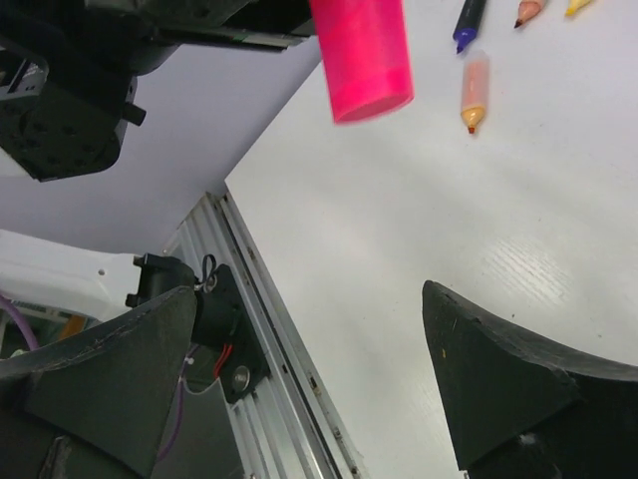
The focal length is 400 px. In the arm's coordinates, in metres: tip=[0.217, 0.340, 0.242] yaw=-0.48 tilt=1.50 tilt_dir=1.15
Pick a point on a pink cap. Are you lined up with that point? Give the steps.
Pink cap: at (360, 32)
Spot straight below the gripper: (500, 396)
Gap right in the image ≈ 0.066 m (as if seen from straight overhead; perspective puts the point's pixel left of the landing spot)
Gap up in the image ≈ 0.025 m
Image right, in the arm's axes = (cos(yaw), sin(yaw)) = (cos(-0.48), sin(-0.48)) = (0.887, -0.462)
Image up, in the arm's axes = (-sin(yaw), cos(yaw)) = (0.462, 0.887)
Move = gap right × image right + gap up × image up = 0.066 × (0.887, -0.462) + 0.025 × (0.462, 0.887) = (0.070, -0.008) m
Target = tip + move = (0.217, 0.340) + (0.070, -0.008) = (0.287, 0.332) m
Distance to move = √(0.070² + (-0.008)²) = 0.070 m
Lined up (within 0.02 m)? 0.070 ≥ 0.02, so no
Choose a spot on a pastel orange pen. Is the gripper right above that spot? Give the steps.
Pastel orange pen: at (477, 64)
Spot straight below the gripper: (500, 396)
Gap right in the image ≈ 0.071 m (as if seen from straight overhead; perspective puts the point's pixel left of the landing spot)
Gap up in the image ≈ 0.319 m
Image right, in the arm's axes = (cos(yaw), sin(yaw)) = (cos(-0.48), sin(-0.48)) = (0.887, -0.462)
Image up, in the arm's axes = (-sin(yaw), cos(yaw)) = (0.462, 0.887)
Move = gap right × image right + gap up × image up = 0.071 × (0.887, -0.462) + 0.319 × (0.462, 0.887) = (0.210, 0.250) m
Target = tip + move = (0.217, 0.340) + (0.210, 0.250) = (0.427, 0.590) m
Distance to move = √(0.210² + 0.250²) = 0.326 m
Lined up (within 0.02 m)? 0.326 ≥ 0.02, so no
